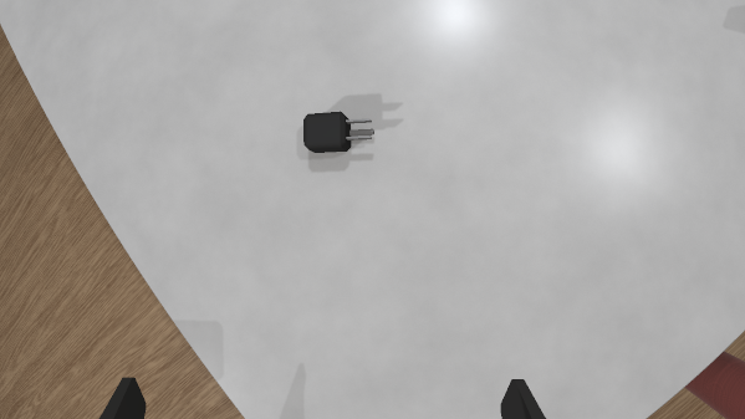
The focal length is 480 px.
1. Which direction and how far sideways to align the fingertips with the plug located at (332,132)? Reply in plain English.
The off-center distance of the plug located at (332,132) from the gripper centerline is 6mm to the right.
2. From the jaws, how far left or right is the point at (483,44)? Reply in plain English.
The sideways correction needed to align the end effector with the point at (483,44) is 121mm to the right.
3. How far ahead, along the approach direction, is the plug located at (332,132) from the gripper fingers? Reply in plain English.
Along where the gripper points, the separation between its tips and the plug located at (332,132) is 252mm.
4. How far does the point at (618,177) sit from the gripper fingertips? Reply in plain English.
The separation between the fingertips and the point at (618,177) measures 309mm.
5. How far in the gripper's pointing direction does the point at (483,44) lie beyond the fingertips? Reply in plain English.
Counting only the direction the gripper points, the point at (483,44) is ahead of the jaw tips by 291mm.
